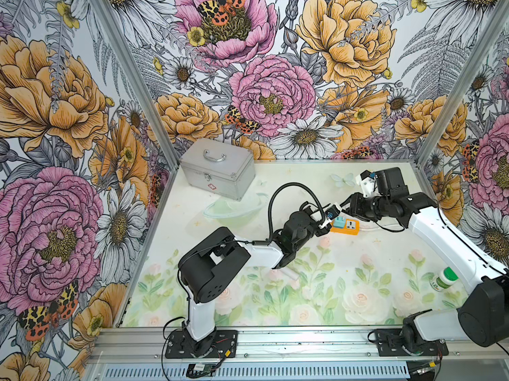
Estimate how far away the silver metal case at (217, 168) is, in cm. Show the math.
Edges: (213, 192), (221, 144)
True span ≈ 20.6 cm
Span in the image = √((221 − 213)² + (192 − 144)²) = 49 px
Focal length ≈ 260 px
Depth = focal length × true span / span in the image = 260 × 20.6 / 49 = 109.3 cm
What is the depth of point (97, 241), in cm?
76.7
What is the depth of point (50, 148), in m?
0.613
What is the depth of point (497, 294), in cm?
41.2
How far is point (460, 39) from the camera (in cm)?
86.1
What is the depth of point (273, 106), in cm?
104.5
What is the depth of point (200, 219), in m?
1.040
